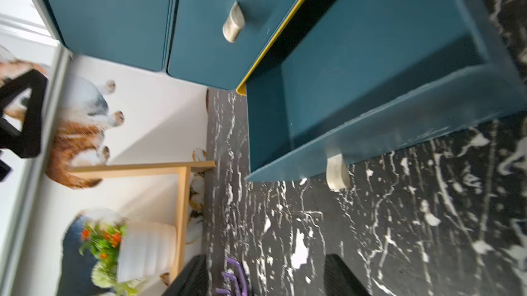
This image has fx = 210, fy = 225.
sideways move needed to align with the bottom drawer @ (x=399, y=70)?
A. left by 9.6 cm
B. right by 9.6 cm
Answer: B.
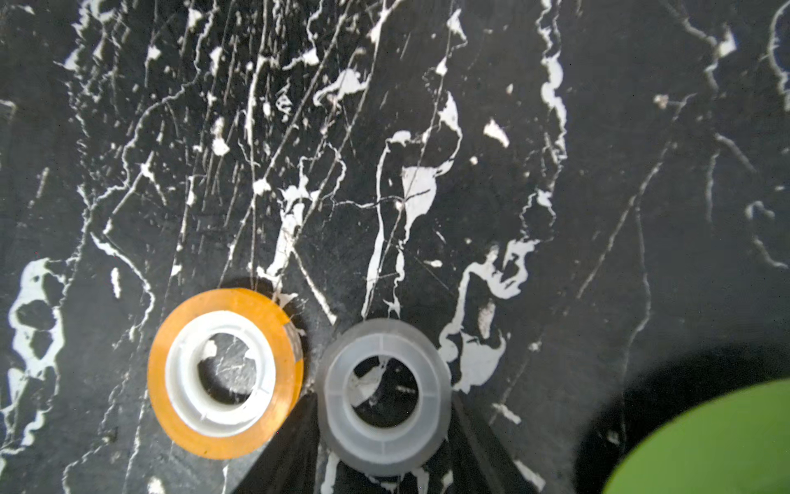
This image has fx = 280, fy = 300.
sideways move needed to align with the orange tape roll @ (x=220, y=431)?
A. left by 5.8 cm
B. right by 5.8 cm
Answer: A.
